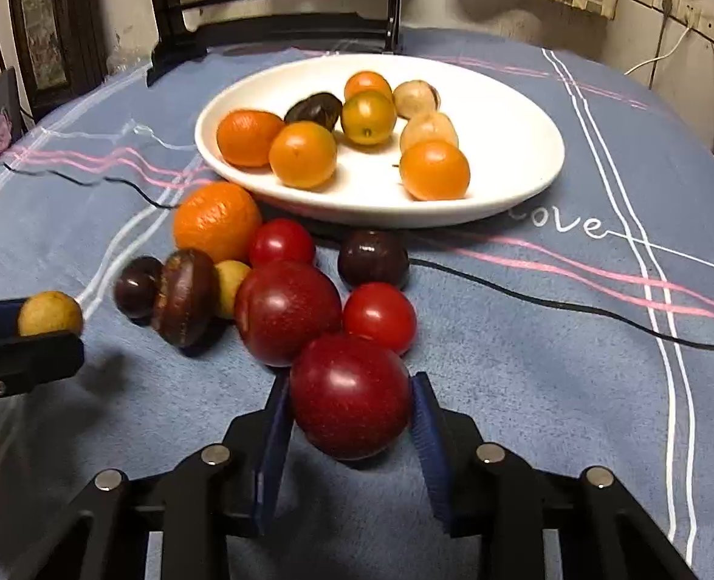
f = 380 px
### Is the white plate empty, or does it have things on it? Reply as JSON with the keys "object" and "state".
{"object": "white plate", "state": "has things on it"}

### Let me know the depth of point (359, 503).
11.0cm.

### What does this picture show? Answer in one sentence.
It shows a black gripper at a dark red round fruit on a blue-covered table, with more small fruits nearby and on a white plate.

### Point (194, 235) — depth?
15.8cm.

### By how much does the camera's distance to point (82, 109) exceed its distance to the yellow fruit at (50, 312)?
26.1cm.

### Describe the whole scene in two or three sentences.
A table covered with a blue cloth holds a white oval plate with small orange, yellowish, tan and dark fruits on it. In front of the plate is a cluster of dark red, bright red, orange and brown fruits and nuts, and a black gripper has its jaws around a dark red round fruit. Another black gripper at the left edge has a small tan round fruit at its tip.

